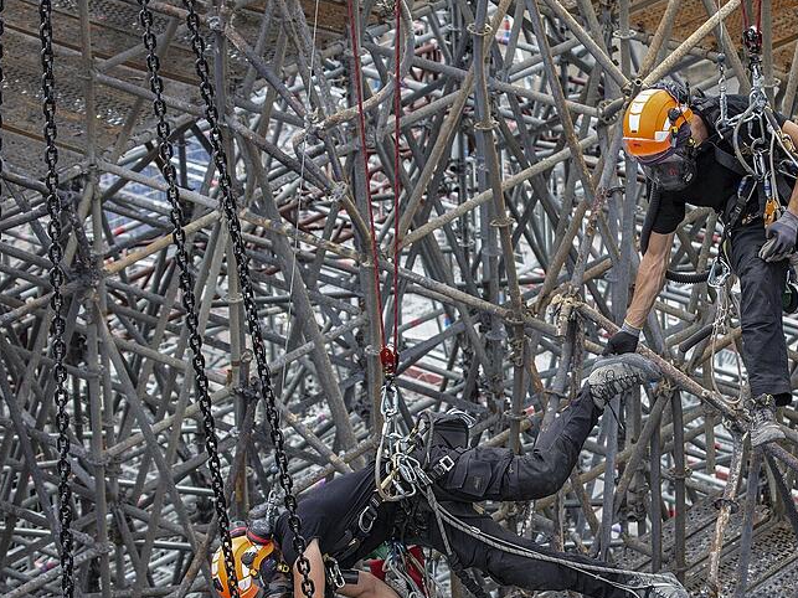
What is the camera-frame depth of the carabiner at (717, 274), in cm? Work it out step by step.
Opposite edges: (719, 255), (719, 288)
Actual size across the view ~ 20.8 cm
Size in the image = 288 - 255 = 33 px
Focal length ~ 1950 px
Depth = focal length * actual size / size in the image = 1950 * 20.8 / 33 = 1229.1 cm
